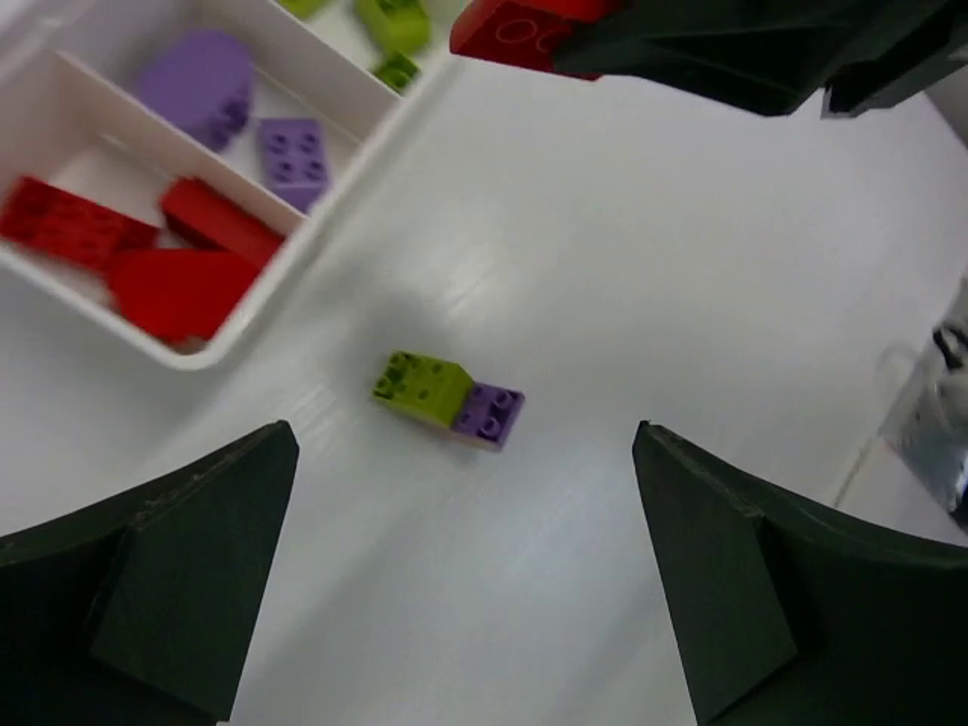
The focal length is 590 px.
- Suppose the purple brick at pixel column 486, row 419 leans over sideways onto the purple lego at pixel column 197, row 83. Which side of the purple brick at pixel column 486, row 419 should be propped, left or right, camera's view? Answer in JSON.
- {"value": "left"}
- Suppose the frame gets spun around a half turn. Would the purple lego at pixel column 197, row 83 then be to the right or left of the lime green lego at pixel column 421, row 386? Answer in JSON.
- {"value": "right"}
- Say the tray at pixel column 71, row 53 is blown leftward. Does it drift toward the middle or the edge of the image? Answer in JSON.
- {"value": "the edge"}
